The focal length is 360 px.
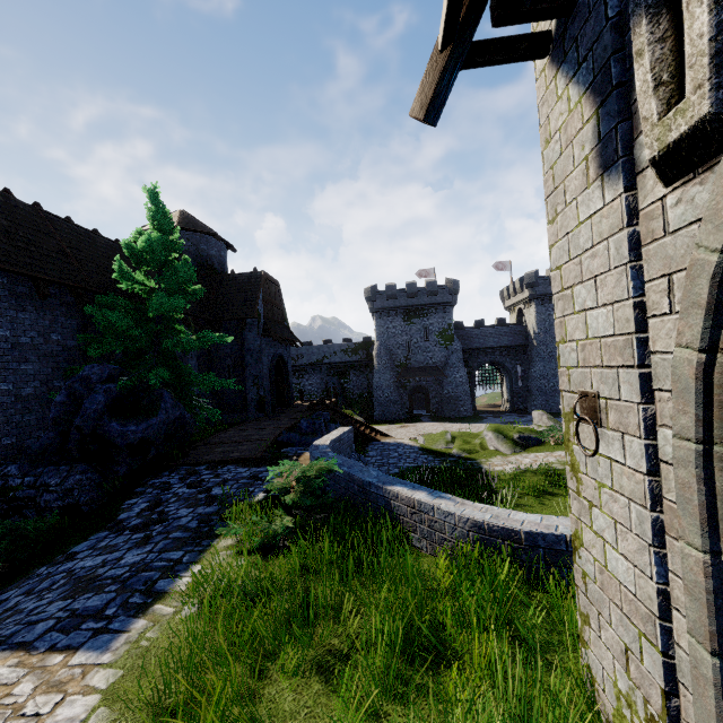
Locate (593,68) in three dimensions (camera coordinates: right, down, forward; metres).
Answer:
(1.34, -1.69, 2.09)

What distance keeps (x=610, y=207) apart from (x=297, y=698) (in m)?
4.14

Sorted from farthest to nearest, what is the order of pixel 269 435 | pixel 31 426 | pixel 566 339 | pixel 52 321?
pixel 269 435, pixel 52 321, pixel 31 426, pixel 566 339

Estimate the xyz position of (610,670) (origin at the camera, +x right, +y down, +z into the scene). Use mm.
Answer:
(1637, 2030, 2375)

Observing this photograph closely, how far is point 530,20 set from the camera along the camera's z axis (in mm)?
2312

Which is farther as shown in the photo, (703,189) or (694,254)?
(703,189)

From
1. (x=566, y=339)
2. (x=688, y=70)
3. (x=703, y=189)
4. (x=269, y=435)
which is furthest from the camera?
(x=269, y=435)

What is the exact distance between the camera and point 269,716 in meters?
2.76

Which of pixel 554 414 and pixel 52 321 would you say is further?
pixel 554 414

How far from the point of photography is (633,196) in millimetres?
1887

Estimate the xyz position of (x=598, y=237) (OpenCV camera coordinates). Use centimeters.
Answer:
(142, -74, 216)

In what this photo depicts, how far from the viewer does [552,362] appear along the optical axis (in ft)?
144

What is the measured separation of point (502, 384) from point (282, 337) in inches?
1512

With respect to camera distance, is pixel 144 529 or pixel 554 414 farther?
pixel 554 414

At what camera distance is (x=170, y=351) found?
12.4 metres

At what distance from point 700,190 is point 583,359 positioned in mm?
1167

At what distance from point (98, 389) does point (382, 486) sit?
8.04 meters

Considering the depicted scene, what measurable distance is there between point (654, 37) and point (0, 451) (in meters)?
14.2

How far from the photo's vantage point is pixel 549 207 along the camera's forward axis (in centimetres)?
276

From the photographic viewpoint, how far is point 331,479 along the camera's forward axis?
7609 millimetres

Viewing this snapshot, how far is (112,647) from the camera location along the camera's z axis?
3.60 metres

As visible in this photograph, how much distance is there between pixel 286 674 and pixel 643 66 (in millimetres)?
4615

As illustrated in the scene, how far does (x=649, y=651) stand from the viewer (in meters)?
1.97
